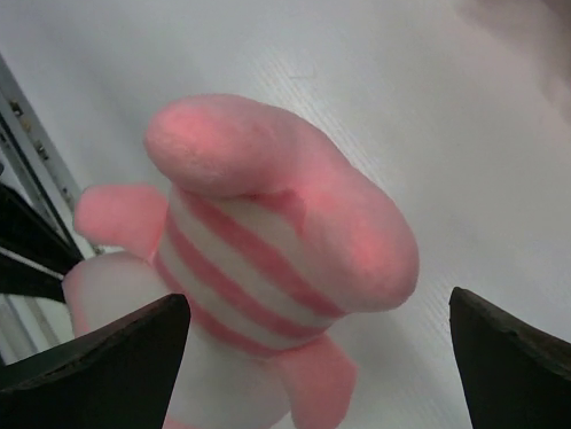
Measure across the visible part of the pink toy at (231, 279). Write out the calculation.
Physical size ≈ 12.2 cm
Opposite edges: (134, 185), (350, 396)
Size in the image = √((350 - 134)² + (396 - 185)²) = 302 px
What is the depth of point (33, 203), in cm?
38.6
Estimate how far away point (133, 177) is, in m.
0.387
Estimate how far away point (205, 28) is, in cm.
39.4
